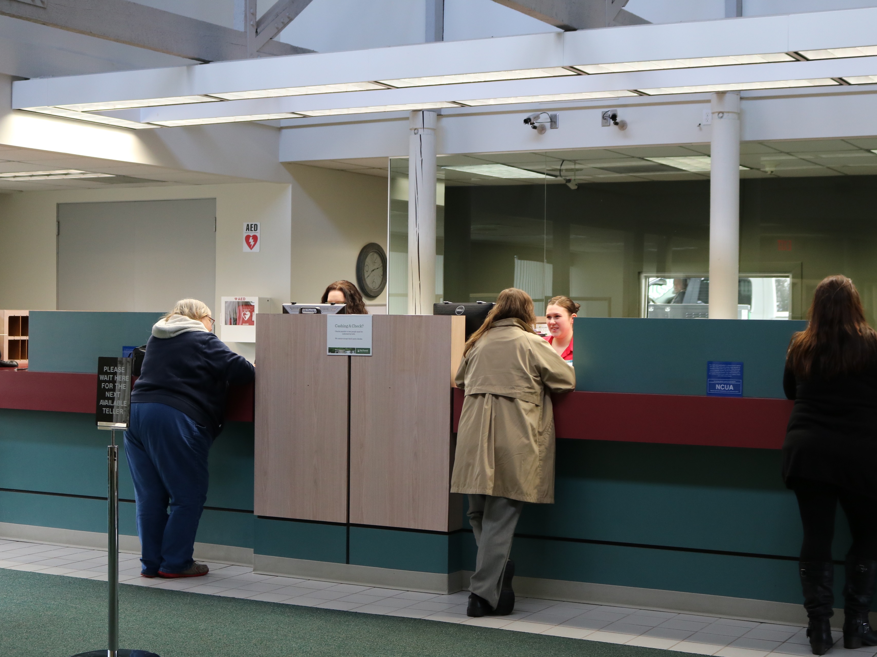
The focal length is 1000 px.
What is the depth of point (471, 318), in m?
5.332
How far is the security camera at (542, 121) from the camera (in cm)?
844.5
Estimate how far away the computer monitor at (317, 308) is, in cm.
572.7
